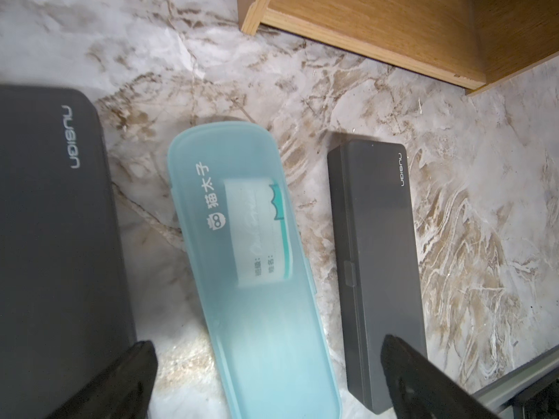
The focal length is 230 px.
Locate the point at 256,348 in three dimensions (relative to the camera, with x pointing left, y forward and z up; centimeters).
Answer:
(1.4, 14.2, -8.1)

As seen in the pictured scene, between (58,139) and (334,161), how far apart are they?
0.172 metres

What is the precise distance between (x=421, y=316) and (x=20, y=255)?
26.1 cm

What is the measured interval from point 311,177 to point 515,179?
36.5 cm

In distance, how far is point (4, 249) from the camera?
0.293 ft

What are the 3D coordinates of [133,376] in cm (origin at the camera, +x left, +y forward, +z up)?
(5.0, 7.6, -5.3)

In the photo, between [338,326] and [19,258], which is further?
[338,326]

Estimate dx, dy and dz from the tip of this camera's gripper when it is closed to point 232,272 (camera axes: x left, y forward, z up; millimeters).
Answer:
(24, 45, 18)

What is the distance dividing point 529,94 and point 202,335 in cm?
59.0

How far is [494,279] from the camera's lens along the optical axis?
0.313m

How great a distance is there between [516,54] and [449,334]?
0.293 meters

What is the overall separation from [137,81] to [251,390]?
0.190 meters

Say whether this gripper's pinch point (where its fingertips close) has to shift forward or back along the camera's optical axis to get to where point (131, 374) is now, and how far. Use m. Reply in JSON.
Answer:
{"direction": "back", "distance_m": 0.019}

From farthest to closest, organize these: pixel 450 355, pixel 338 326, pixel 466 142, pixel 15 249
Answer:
pixel 466 142, pixel 450 355, pixel 338 326, pixel 15 249

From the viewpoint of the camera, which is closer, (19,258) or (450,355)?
(19,258)

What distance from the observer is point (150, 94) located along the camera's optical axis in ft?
0.479

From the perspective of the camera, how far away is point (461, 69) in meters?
0.277

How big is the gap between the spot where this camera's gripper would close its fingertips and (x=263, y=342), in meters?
0.057

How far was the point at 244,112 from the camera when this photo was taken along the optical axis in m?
0.174

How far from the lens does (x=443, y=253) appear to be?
268mm

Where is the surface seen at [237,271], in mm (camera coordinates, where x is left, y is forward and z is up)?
(26, 140, -35)

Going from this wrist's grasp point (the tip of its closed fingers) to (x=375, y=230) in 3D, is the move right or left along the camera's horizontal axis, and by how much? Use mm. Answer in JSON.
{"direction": "right", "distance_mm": 79}

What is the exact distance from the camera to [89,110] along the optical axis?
0.358ft

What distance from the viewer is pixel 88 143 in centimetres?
10.7

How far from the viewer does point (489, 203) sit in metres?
0.325

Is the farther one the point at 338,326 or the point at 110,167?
the point at 338,326

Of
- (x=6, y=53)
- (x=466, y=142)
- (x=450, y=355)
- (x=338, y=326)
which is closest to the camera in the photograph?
(x=6, y=53)
